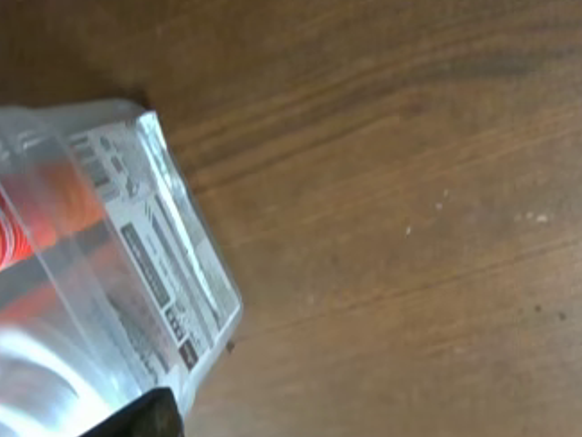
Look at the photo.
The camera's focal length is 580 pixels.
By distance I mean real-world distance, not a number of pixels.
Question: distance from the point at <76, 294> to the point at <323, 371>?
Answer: About 13.4 cm

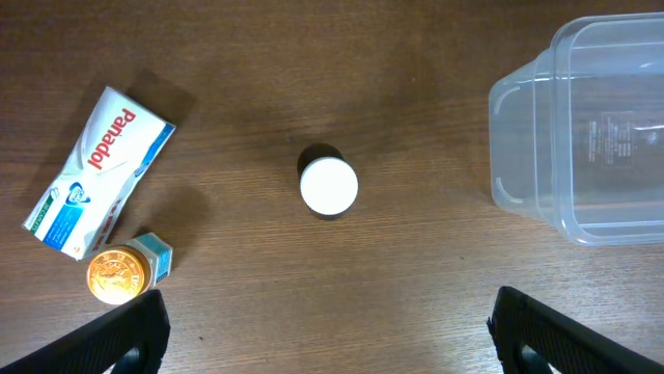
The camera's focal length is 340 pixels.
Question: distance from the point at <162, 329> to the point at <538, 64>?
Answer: About 24.8 cm

